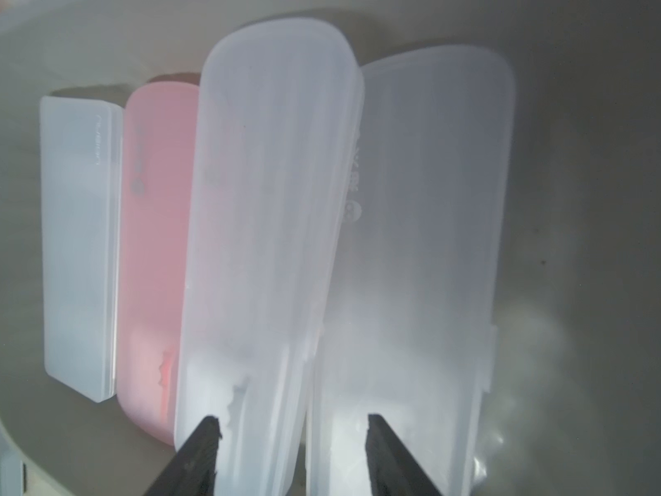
Measured only along the gripper's pointing direction, how far away from the fingertips is the frosted pencil case near (267, 214) in centimetres?
Answer: Around 6.6 centimeters.
What depth would a depth sensor at the camera report for the end case near (430, 214) in centimetres?
Answer: Around 11.7 centimeters.
Lateral shift needed to align the end effector with the end case near (430, 214) in centimetres?
Answer: Right: 5.6 centimeters.
Test item: indicate whether the frosted pencil case near (267, 214) is located left or right of the gripper.
Answer: Left.
